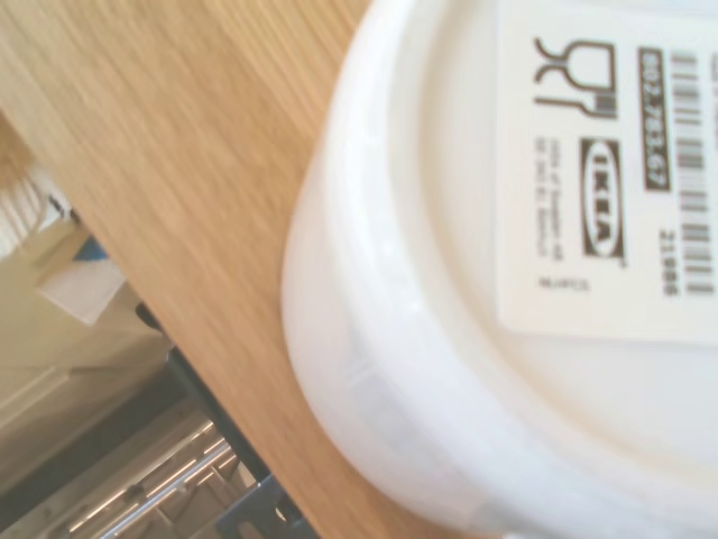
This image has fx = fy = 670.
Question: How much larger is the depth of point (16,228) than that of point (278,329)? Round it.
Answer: 1 inch.

